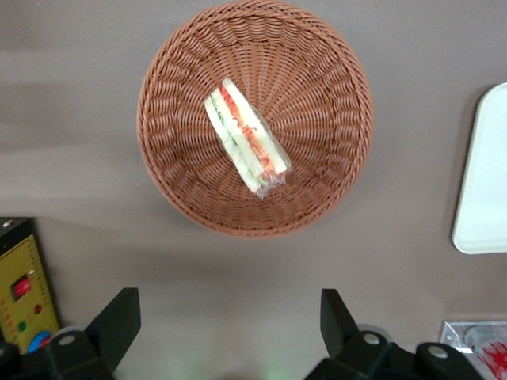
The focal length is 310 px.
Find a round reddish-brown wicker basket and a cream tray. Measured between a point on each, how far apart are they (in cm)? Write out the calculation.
Round reddish-brown wicker basket: pixel (182, 190), depth ≈ 42.6 cm
Cream tray: pixel (485, 182), depth ≈ 47.0 cm
Difference across the image ≈ 45.5 cm
Depth difference = 47.0 - 42.6 = 4.4 cm
Total distance = √(difference across the image² + depth difference²) = √(45.5² + 4.4²) = 45.7 cm
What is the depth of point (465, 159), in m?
0.459
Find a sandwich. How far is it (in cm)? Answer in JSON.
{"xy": [246, 139], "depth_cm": 34.1}
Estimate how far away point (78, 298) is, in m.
0.532
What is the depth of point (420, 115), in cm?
43.4
